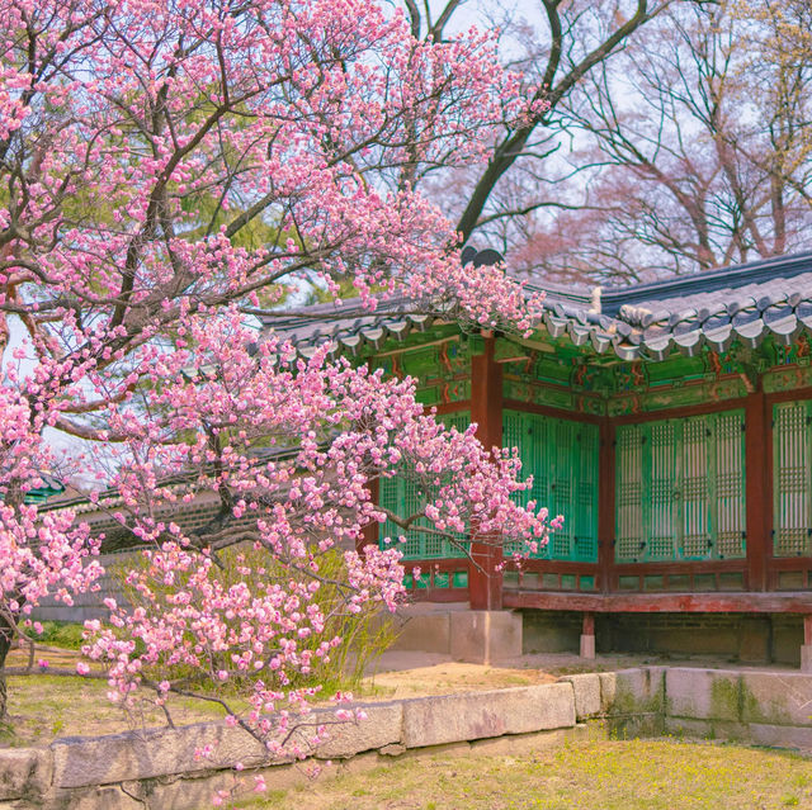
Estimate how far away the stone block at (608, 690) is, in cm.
847.7
